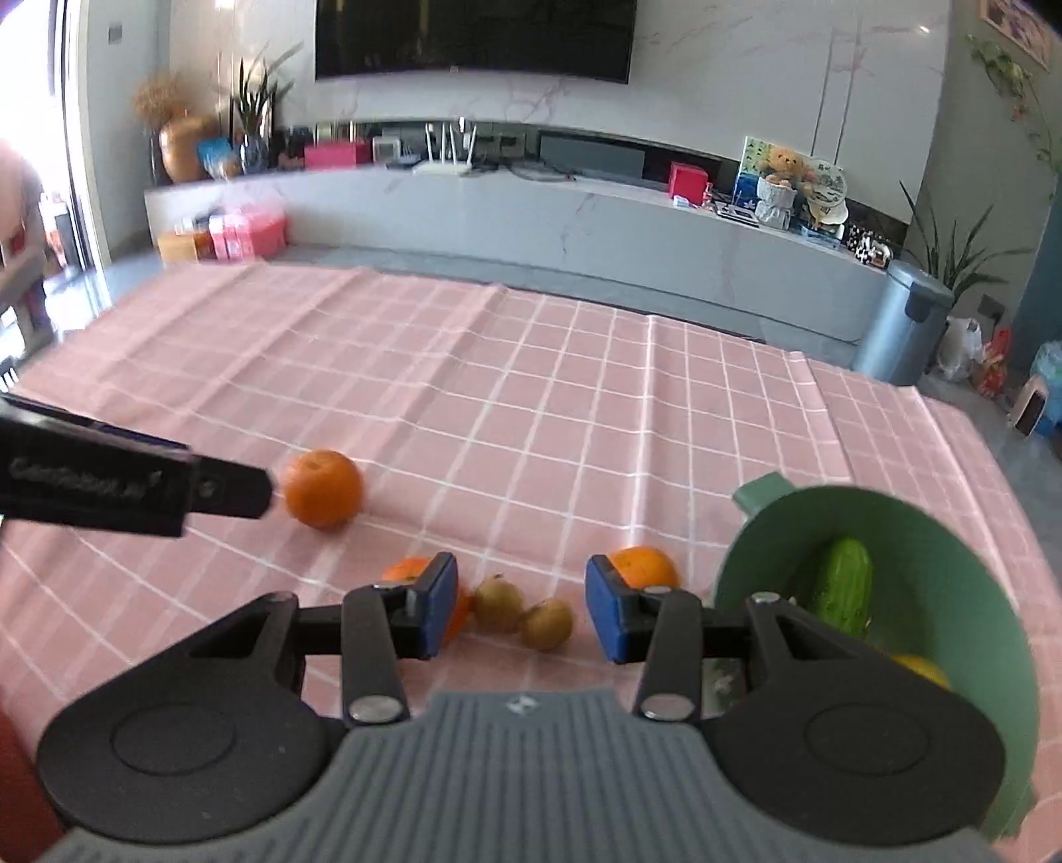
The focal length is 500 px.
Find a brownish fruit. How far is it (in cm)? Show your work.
Pixel: (547, 625)
Opposite edges: (522, 639), (572, 611)
Apparent size = √((572 − 522)² + (639 − 611)²) = 57 px
Real size ≈ 2.6 cm
Depth = focal length × real size ÷ apparent size = 500 × 2.6 ÷ 57 = 22.8 cm
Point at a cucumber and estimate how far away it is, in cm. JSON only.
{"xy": [842, 588], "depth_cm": 18.8}
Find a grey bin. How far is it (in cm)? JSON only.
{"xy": [909, 324], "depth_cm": 108.2}
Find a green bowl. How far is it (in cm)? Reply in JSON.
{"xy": [938, 607], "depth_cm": 19.1}
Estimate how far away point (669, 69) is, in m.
1.260
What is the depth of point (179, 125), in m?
1.446
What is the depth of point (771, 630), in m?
0.075
